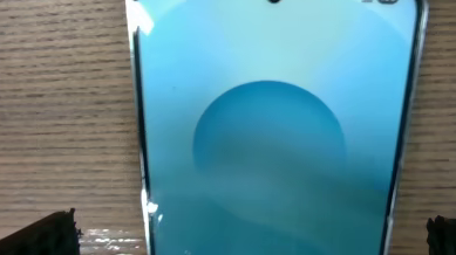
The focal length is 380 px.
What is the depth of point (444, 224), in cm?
11.1
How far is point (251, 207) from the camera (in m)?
0.110
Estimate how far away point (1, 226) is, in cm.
12.4
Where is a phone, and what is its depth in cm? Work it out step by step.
Location: (276, 53)
Opposite edges: (140, 139), (405, 139)
Apparent span = 405 − 140 = 265 px
Physical span ≈ 7.3 cm
Distance from the camera = focal length × physical span ÷ apparent span = 380 × 7.3 ÷ 265 = 10.5 cm
